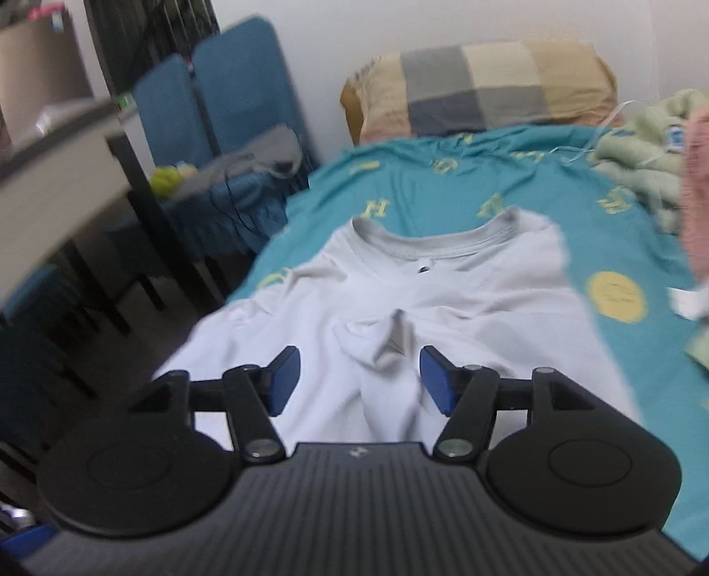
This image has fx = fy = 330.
Q: I'd like the distance from the camera to the surface at (x=595, y=75). Tell me briefly.
A: The scene depth at the surface at (x=595, y=75) is 570 mm.
Q: Please estimate how far the surface at (x=356, y=289) lies from the surface at (x=431, y=250). Use a full sentence.
A: Measured point to point, the surface at (x=356, y=289) and the surface at (x=431, y=250) are 97 mm apart.
Q: How much more distant than the surface at (x=562, y=270) is the surface at (x=431, y=250)? Use a full sentence.
A: The additional distance from the camera to the surface at (x=431, y=250), beyond the surface at (x=562, y=270), is 110 mm.
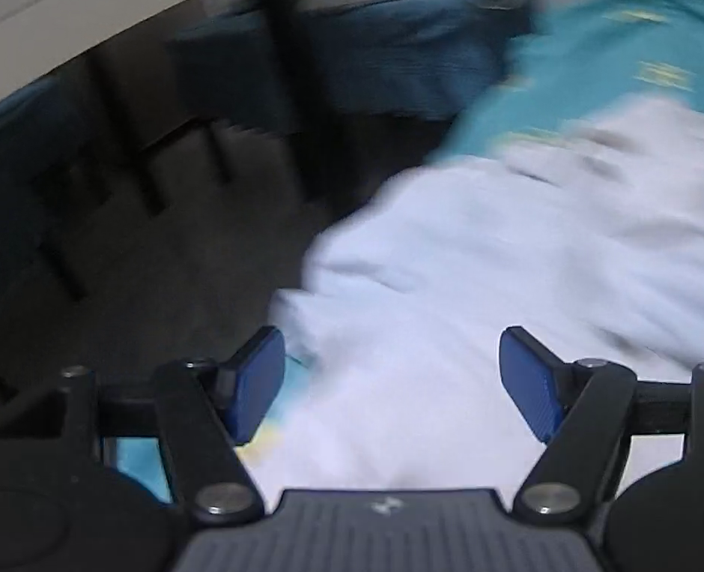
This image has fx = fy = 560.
Q: I'd like the distance from the camera to the surface at (x=78, y=352). Tell me briefly.
A: The scene depth at the surface at (x=78, y=352) is 1077 mm.
Q: Please estimate how far the surface at (x=396, y=551) lies from the surface at (x=589, y=43). Use a full sentence.
A: Measured point to point, the surface at (x=396, y=551) and the surface at (x=589, y=43) are 647 mm apart.
